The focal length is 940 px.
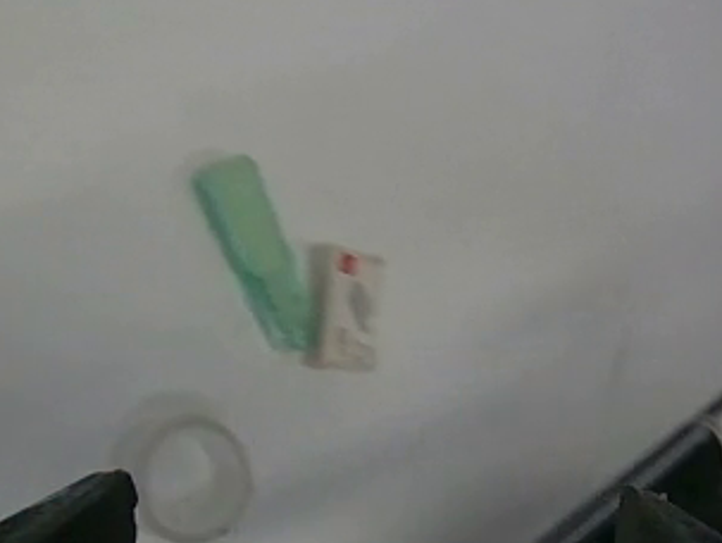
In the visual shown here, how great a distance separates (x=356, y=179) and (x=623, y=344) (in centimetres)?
23.6

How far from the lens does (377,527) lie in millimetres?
435

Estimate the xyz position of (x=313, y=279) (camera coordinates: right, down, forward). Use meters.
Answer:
(-0.021, 0.005, 0.418)

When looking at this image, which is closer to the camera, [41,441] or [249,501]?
[41,441]

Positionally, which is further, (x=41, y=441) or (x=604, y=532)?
(x=604, y=532)

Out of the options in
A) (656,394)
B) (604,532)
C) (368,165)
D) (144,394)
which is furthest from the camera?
(656,394)

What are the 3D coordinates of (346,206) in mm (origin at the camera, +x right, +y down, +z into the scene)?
(-6, -29, 438)

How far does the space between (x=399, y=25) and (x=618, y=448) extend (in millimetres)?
290

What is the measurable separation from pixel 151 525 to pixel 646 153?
0.414 metres

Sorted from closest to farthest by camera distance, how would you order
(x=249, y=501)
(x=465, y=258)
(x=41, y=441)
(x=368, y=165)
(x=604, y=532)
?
(x=41, y=441)
(x=249, y=501)
(x=368, y=165)
(x=465, y=258)
(x=604, y=532)

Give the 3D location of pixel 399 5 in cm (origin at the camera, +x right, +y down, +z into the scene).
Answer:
(1.9, -12.7, 47.1)

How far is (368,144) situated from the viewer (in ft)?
1.479

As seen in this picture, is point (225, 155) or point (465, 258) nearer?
point (225, 155)

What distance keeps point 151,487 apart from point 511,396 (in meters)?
0.222

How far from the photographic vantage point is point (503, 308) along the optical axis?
0.508 meters

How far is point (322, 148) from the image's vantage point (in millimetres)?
432

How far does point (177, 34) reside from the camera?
1.267ft

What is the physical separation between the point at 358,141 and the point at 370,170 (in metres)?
0.014

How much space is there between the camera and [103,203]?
14.12 inches

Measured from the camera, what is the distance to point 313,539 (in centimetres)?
40.9

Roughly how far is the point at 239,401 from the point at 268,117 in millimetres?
122

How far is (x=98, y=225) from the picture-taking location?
1.169 feet

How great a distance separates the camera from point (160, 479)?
362mm
